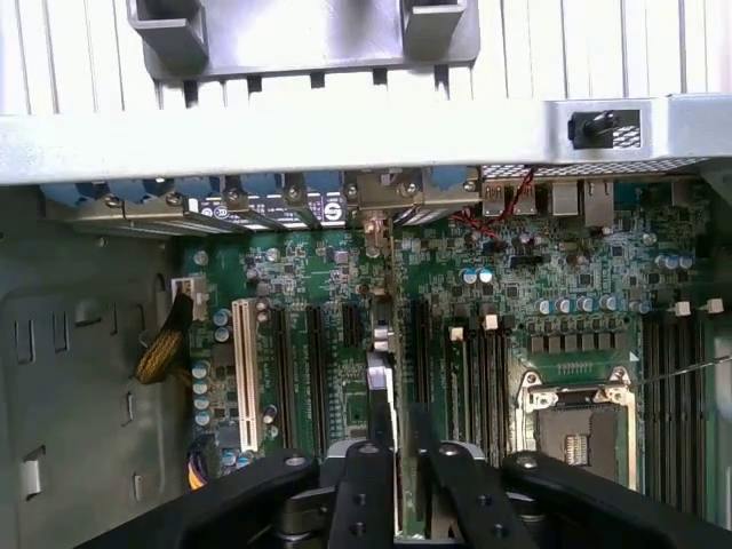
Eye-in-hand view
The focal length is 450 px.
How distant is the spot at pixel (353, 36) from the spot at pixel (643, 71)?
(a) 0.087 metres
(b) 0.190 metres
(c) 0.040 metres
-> b
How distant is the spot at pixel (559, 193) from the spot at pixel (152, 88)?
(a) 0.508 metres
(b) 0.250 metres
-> b
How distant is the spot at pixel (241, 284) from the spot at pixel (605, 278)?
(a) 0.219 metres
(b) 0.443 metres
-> a
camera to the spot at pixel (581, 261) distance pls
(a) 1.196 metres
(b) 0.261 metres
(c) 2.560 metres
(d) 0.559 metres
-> b
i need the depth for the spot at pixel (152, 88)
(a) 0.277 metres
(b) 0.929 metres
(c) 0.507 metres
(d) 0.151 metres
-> a
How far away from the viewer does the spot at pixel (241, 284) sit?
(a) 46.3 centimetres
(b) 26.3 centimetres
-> b
